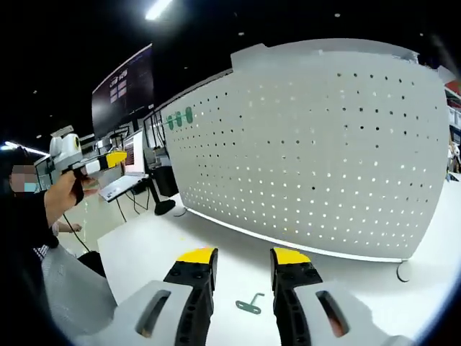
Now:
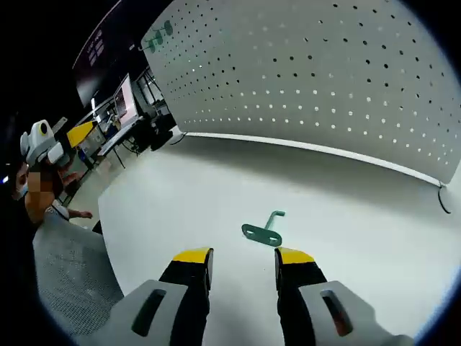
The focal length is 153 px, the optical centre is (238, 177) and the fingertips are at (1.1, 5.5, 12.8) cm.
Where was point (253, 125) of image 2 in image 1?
[246, 217]
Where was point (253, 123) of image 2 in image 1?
[247, 215]
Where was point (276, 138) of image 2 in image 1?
[263, 233]
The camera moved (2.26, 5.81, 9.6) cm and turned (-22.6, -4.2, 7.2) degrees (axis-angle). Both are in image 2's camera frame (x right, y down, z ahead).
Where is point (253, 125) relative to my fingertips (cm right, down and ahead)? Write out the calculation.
Match in image 1: (246, 217)
Lens distortion: too large to triangulate
Depth by eye ~ 28.0 cm
Right of the camera ~ 2.9 cm
Down from the camera ~ -9.8 cm
From the fingertips = (right, down, depth) - fingertips = (2.9, -9.8, 28.0) - (1.1, 5.5, 12.8) = (1.8, -15.3, 15.2) cm
Between the fingers? no
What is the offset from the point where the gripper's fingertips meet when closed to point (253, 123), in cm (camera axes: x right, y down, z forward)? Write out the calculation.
Match in image 1: (247, 215)
Lens distortion: too large to triangulate
Depth by eye ~ 27.5 cm
Right of the camera ~ 2.8 cm
Down from the camera ~ -10.1 cm
From the fingertips = (right, down, depth) - fingertips = (2.8, -10.1, 27.5) - (1.1, 5.5, 12.8) = (1.7, -15.6, 14.7) cm
Between the fingers? no
